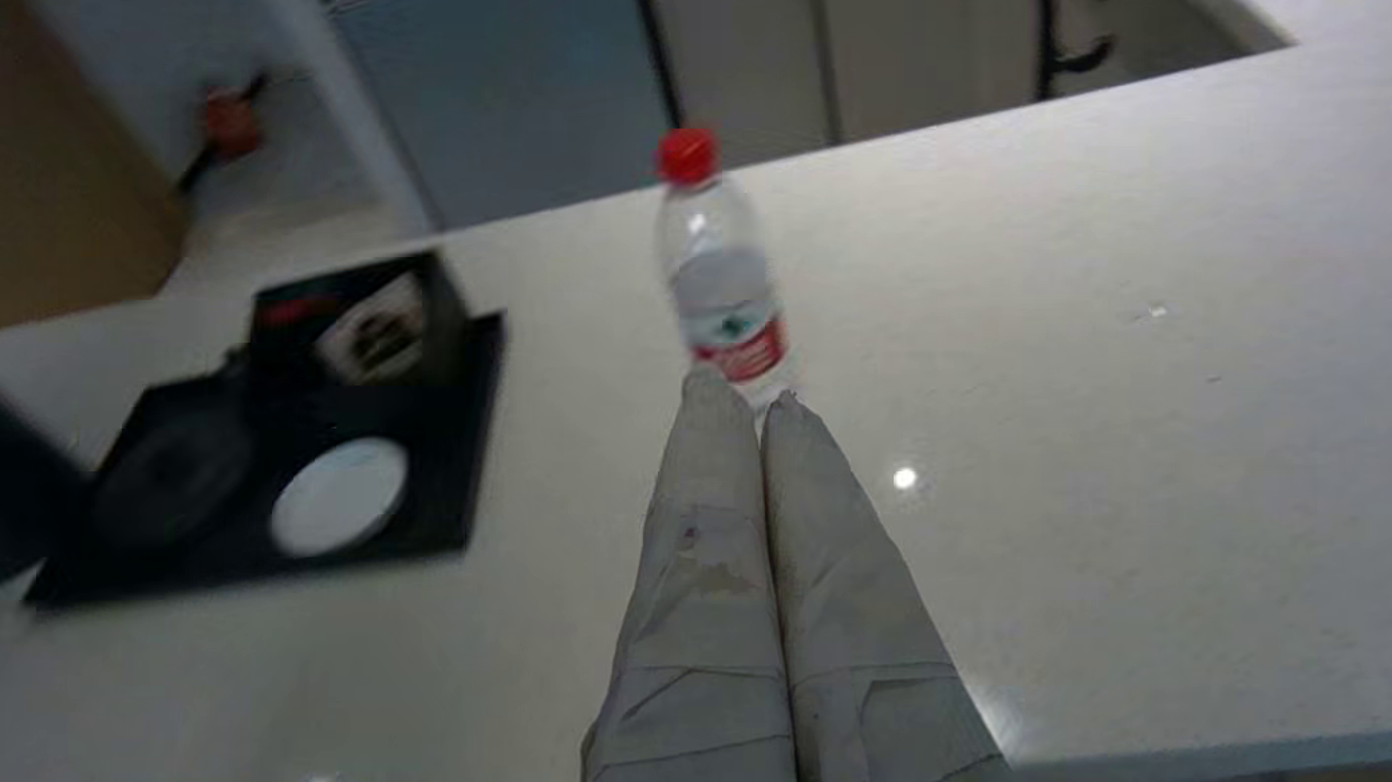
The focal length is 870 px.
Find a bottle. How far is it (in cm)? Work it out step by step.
Pixel: (716, 281)
Endpoints: (665, 282), (764, 253)
Size in the image = √((764 - 665)² + (282 - 253)²) = 103 px
Actual size ≈ 6.1 cm
Depth = focal length × actual size / size in the image = 870 × 6.1 / 103 = 51.5 cm
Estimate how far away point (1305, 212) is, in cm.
61.7
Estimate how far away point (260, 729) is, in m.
0.540
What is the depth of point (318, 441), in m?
0.669
